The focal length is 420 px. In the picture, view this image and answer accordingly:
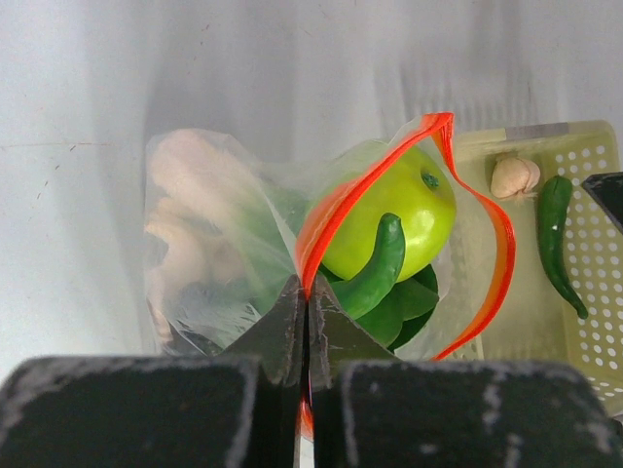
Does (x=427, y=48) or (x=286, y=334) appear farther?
(x=427, y=48)

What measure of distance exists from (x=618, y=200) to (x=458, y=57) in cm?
24.1

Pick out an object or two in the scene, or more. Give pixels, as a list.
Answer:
- zipper (314, 234)
- curved pepper (377, 268)

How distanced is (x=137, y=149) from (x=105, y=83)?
0.195 feet

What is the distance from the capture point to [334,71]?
0.417 m

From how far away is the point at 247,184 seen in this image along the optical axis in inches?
15.20

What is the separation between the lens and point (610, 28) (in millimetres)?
553

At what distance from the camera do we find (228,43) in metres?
0.382

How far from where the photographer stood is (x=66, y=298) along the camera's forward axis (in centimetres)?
33.4

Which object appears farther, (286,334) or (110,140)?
(110,140)

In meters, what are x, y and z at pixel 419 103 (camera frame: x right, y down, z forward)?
(0.116, -0.139, 0.449)

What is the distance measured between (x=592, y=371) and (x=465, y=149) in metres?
0.311

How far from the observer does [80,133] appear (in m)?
0.340

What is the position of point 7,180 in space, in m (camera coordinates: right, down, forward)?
(-0.236, -0.041, 0.322)

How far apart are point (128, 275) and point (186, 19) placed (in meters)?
0.230

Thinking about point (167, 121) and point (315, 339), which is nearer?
point (315, 339)

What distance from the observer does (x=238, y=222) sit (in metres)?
0.372

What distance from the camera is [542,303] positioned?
0.498 m
